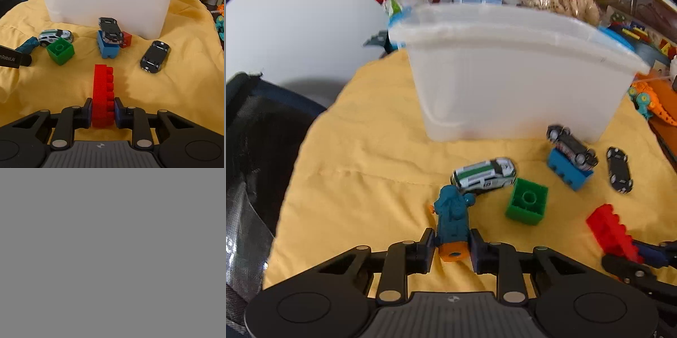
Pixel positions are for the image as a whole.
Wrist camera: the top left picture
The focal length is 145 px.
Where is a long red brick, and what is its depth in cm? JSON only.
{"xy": [102, 92], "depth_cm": 13.8}
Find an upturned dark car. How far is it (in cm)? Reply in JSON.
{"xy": [110, 30], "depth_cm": 21.6}
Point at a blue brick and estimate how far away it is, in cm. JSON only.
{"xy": [107, 46], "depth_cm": 20.8}
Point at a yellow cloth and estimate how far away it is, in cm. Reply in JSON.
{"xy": [182, 92], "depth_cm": 16.9}
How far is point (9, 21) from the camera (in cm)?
32.4
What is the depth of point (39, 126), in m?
0.07
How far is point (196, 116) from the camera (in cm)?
14.1
